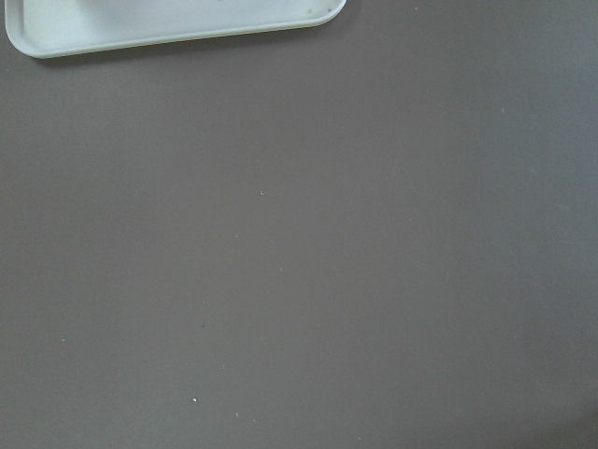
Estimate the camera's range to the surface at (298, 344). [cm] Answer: 35.6 cm
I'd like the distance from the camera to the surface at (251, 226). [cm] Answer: 36.6 cm
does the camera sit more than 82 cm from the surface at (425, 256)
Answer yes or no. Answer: no
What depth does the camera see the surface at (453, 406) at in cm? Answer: 34.2 cm
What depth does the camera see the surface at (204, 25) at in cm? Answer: 37.7 cm
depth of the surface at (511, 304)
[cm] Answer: 34.4 cm
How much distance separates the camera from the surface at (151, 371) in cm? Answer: 36.4 cm
